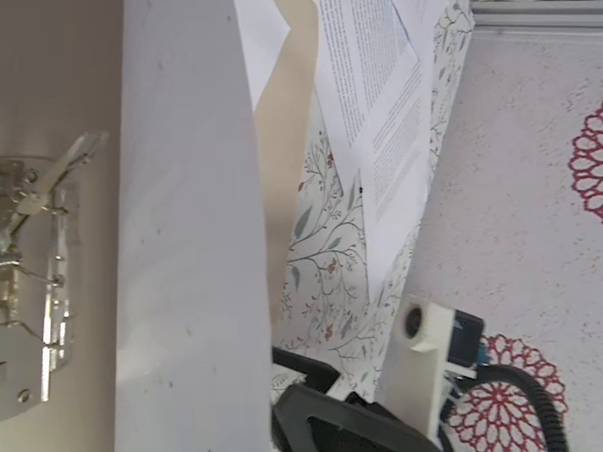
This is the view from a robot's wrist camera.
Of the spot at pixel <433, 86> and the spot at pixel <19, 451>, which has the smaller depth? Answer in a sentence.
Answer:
The spot at pixel <19, 451> is closest.
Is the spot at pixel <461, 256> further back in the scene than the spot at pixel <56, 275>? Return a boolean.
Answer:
true
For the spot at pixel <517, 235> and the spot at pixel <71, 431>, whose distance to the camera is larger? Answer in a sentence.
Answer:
It would be the spot at pixel <517, 235>.
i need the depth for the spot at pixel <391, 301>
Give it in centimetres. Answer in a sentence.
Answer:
That's 68.1 cm.
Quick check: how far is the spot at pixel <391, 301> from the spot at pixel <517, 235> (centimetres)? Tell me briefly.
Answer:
About 22.3 cm.
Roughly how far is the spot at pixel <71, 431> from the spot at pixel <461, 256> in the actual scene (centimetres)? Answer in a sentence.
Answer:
That's roughly 66.0 cm.
